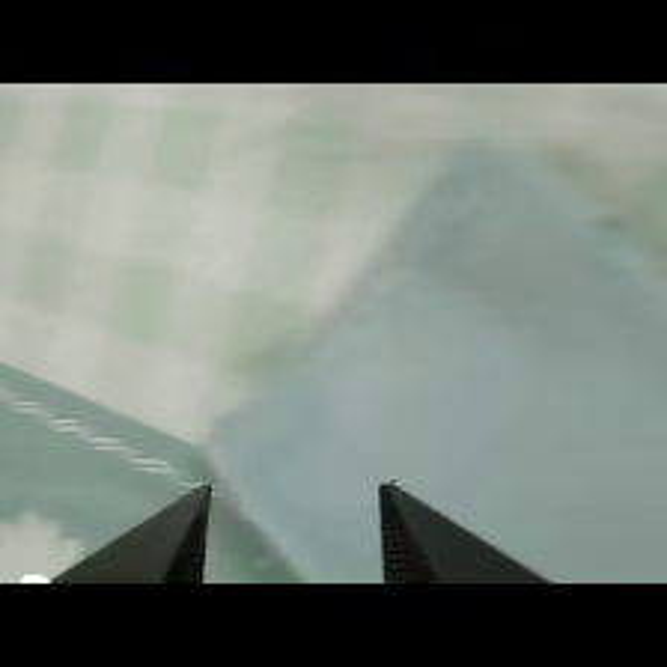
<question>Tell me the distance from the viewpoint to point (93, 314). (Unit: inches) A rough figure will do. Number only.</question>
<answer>14</answer>
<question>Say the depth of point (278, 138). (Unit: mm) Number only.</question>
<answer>302</answer>
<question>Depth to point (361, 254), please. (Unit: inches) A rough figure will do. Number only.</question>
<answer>11</answer>
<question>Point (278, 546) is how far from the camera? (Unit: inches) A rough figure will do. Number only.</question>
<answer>12</answer>
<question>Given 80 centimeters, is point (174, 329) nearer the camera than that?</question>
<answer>yes</answer>
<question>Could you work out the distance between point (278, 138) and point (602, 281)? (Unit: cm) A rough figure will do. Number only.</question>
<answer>15</answer>
